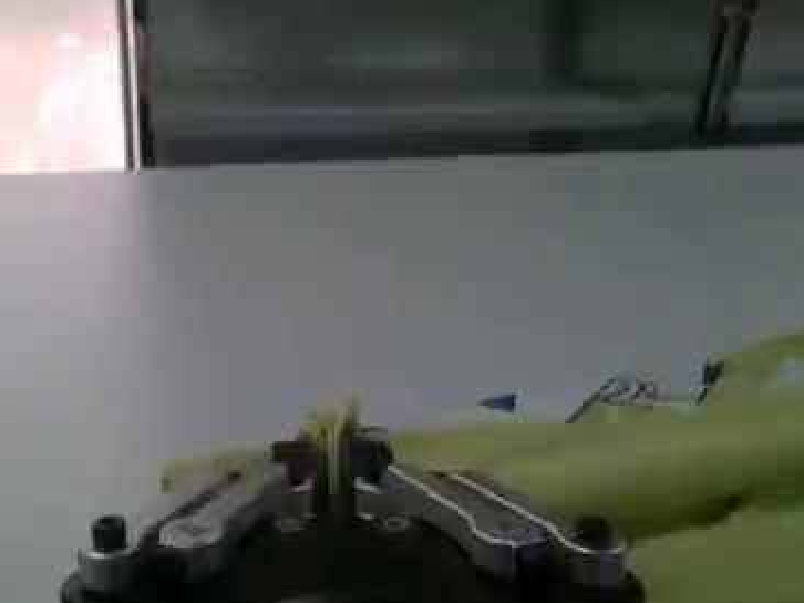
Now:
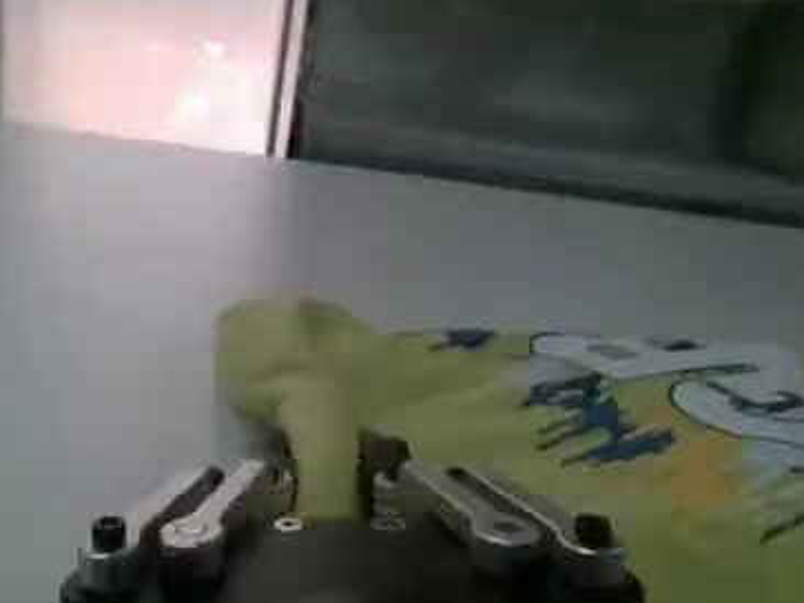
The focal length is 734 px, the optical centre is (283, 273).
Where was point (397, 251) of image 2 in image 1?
[240, 252]
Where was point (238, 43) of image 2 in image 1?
[83, 38]
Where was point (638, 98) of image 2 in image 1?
[476, 39]
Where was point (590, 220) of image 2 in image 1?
[429, 181]
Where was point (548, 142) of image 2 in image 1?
[396, 97]
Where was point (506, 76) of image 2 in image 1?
[348, 36]
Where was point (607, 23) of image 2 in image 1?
out of view
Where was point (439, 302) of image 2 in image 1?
[282, 301]
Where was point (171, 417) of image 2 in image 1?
[5, 494]
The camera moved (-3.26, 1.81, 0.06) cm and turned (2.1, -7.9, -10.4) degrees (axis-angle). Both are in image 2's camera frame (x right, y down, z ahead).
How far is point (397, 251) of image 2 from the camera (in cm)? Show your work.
Same point in image 1: (240, 252)
Lens distortion: small
Without the rotation = (240, 252) rotated by (-2.1, 7.9, 10.4) degrees = (343, 281)
Disparity in x = 343 - 397 = -54 px
Pixels from centre = 343 - 283 = 60 px
Depth = (focal length * move right - pixels from centre * move ahead) / disparity = (734 * (-3.26) - 60 * 0.06) / (-54) = (-2392.84 - 3.6) / (-54) = -2396.44 / (-54) = 44.4 cm
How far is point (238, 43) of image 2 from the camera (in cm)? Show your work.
Same point in image 1: (83, 38)
Lens distortion: small
Without the rotation = (83, 38) rotated by (-2.1, 7.9, 10.4) degrees = (231, 50)
Disparity in x = 231 - 238 = -7 px, too small to triangulate
Depth ~ 165.5 cm
